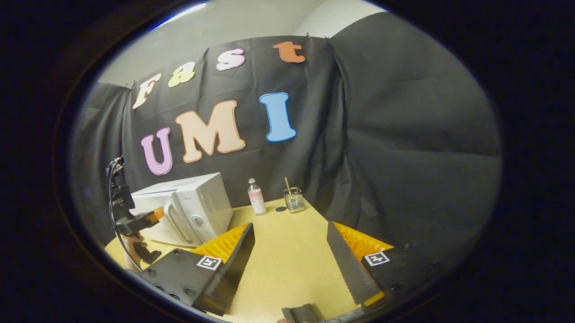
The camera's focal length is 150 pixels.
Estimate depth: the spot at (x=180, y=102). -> Estimated at 59.8 centimeters.
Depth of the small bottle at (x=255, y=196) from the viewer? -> Roughly 65.2 centimeters.
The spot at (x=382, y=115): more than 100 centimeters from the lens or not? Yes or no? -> No.
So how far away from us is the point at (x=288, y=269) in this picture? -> Around 27.4 centimeters.
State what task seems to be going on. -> A gripper is held open over the table while another device is by the front of the white appliance, perhaps to open or close it, though the exact task isn't clear.
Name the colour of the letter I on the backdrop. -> The letter I is light blue.
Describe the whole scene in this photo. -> A fisheye view shows a light wooden table with a white microwave-like appliance, a small bottle and a clear glass container with something sticking out of it. Dark cloth hangs behind the table, with colourful letters on it spelling "Fast UMI". Black and orange gripper jaws reach in from the bottom, and another dark device with an orange part is at the left.
